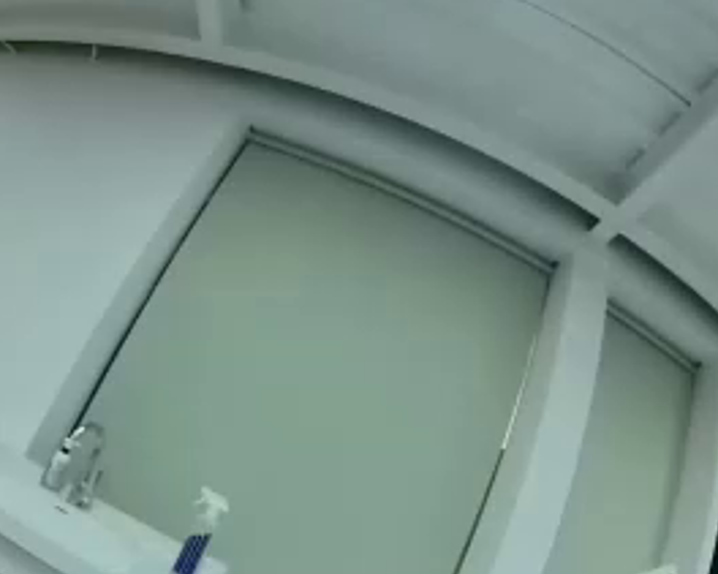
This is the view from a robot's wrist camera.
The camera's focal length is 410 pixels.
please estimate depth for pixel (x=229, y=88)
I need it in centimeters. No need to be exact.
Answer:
200 centimeters
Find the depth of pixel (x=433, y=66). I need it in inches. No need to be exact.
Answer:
71 inches
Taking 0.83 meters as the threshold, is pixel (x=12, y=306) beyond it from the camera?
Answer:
yes
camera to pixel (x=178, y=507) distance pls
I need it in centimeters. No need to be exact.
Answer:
117 centimeters
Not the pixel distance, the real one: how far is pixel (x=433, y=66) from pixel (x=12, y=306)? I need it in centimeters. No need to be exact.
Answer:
194 centimeters
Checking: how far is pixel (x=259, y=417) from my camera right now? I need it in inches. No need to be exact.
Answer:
55 inches
